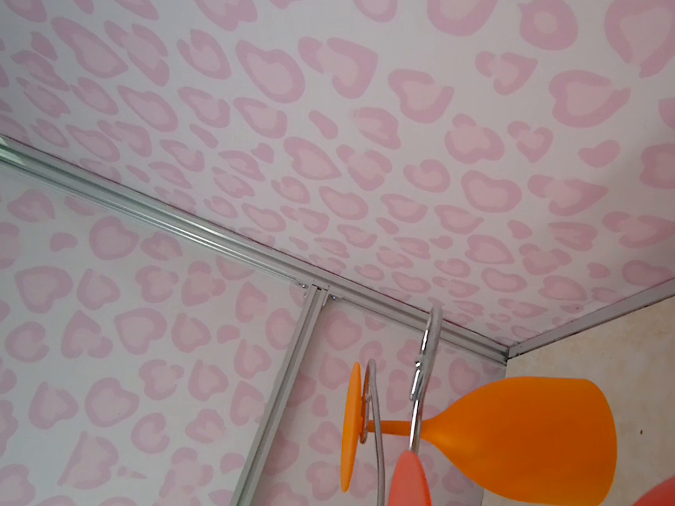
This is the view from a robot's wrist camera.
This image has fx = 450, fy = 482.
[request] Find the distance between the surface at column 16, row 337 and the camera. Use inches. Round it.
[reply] About 31 in.
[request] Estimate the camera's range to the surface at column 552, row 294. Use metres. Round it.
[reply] About 0.63 m.
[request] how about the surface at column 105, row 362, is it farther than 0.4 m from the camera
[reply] Yes.
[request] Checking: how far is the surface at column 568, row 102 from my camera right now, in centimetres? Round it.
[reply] About 37 cm.
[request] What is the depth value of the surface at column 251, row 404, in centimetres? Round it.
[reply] About 80 cm.
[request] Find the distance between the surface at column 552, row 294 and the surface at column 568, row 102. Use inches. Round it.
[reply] About 13 in.
